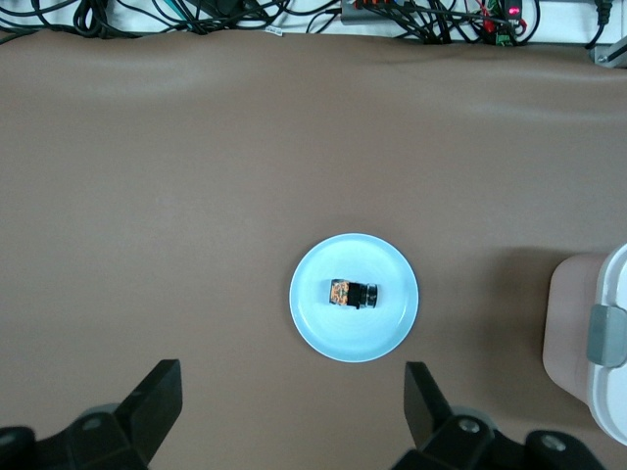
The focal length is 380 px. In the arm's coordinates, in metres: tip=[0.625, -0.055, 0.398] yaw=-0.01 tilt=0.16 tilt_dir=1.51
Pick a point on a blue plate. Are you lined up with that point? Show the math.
Blue plate: pixel (345, 333)
Spot straight below the gripper: (308, 301)
Gap right in the picture: about 0.053 m
Gap up in the picture: about -0.048 m
Picture right, in the arm's axes = (cos(yaw), sin(yaw)) = (cos(-0.01), sin(-0.01)) = (1.000, -0.010)
Picture up, in the arm's axes = (-sin(yaw), cos(yaw)) = (0.010, 1.000)
Move = gap right * picture right + gap up * picture up = 0.053 * (1.000, -0.010) + (-0.048) * (0.010, 1.000) = (0.053, -0.049) m
Goal = tip + move = (0.625, -0.055) + (0.053, -0.049) = (0.678, -0.104) m
Distance to move = sqrt(0.053^2 + (-0.049)^2) = 0.072 m
Lined up (within 0.02 m)? 0.072 >= 0.02, so no
